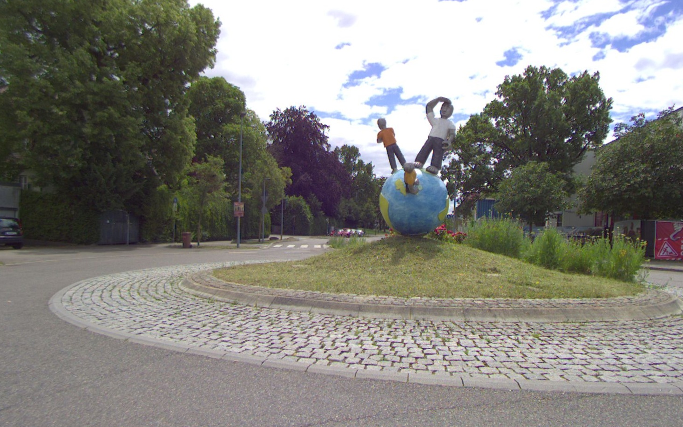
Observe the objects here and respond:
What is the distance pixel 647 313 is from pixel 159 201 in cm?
2911

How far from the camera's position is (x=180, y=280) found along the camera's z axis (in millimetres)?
10102

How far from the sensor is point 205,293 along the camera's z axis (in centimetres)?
847

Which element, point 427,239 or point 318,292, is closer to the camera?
point 318,292

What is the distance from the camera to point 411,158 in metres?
12.5

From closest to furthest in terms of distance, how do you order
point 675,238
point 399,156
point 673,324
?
point 673,324 → point 399,156 → point 675,238

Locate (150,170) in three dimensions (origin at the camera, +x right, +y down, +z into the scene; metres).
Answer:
(-12.88, -2.80, 30.41)

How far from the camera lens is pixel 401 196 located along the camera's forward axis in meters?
11.8

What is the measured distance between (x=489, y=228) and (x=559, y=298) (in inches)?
239

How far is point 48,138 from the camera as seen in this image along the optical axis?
75.9 feet

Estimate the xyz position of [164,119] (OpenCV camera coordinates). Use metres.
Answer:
(-11.37, -5.76, 29.06)

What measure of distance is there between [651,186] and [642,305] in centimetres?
1979

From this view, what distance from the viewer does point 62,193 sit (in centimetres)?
2537

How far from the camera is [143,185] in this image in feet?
95.6

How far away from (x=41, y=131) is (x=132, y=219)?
7.10 m

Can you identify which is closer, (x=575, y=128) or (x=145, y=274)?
(x=145, y=274)

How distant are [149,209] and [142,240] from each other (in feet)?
7.02

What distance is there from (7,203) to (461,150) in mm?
38483

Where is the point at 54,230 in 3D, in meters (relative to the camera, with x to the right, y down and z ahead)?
(-16.32, 0.92, 25.30)

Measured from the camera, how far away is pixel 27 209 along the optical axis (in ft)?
83.9

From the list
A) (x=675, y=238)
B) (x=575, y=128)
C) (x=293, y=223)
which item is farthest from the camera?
(x=293, y=223)

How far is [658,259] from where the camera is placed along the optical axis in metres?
22.4
